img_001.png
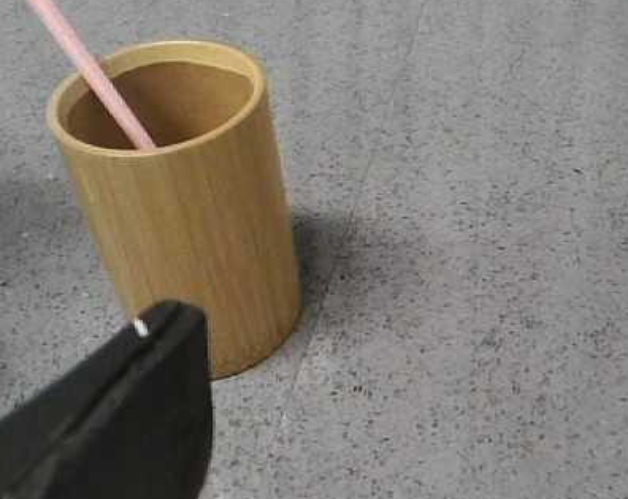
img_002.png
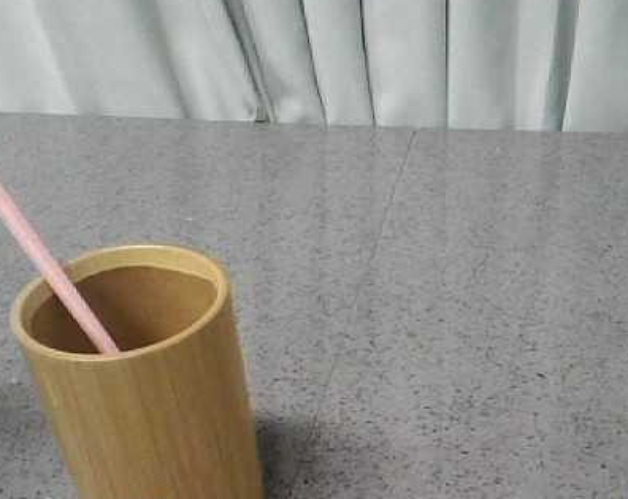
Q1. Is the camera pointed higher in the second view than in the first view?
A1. yes

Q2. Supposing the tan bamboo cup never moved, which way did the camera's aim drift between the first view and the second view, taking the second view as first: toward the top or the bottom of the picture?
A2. the bottom

